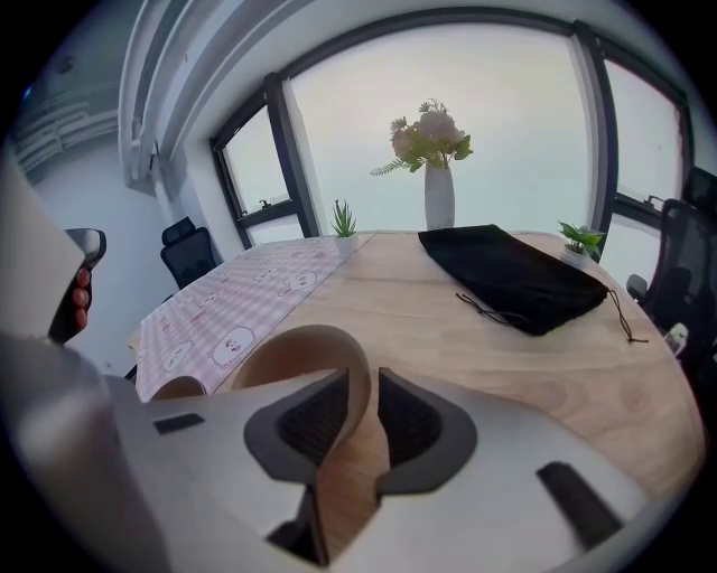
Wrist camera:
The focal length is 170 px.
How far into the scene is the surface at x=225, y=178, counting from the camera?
Around 114.6cm.

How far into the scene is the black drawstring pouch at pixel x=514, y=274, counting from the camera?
Around 21.9cm.

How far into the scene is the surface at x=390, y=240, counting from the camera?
Around 48.1cm.

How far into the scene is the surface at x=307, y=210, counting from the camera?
Around 101.2cm.

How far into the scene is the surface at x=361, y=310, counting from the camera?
Around 24.2cm.

